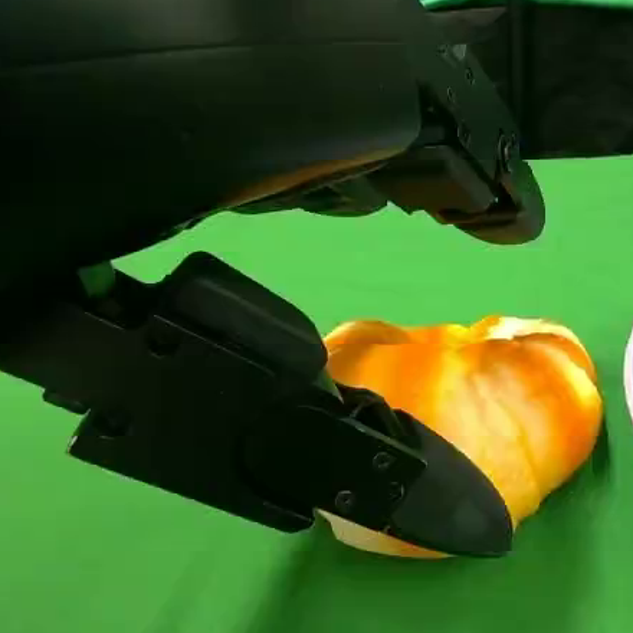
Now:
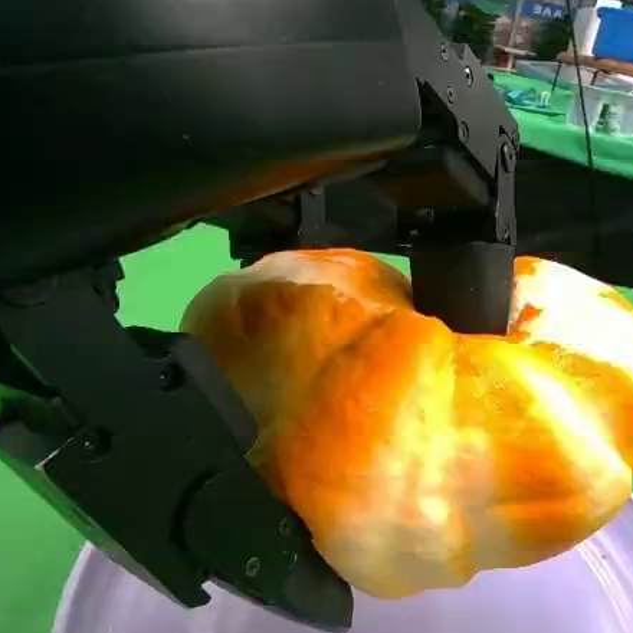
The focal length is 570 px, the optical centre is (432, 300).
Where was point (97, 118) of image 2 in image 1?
on the gripper
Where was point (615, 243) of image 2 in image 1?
out of view
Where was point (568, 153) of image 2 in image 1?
out of view
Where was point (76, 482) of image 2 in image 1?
on the gripper
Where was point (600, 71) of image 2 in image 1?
out of view
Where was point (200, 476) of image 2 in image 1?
on the gripper
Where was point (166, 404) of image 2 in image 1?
on the gripper
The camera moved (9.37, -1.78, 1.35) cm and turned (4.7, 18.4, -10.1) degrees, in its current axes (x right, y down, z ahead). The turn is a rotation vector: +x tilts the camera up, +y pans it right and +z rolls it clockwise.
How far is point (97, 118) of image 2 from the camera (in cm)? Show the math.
Same point in image 1: it moves with the camera, so can't triangulate
Estimated depth ~ 5.3 cm
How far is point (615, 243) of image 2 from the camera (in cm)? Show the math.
Same point in image 1: out of view, so can't triangulate
Estimated depth ~ 85.7 cm
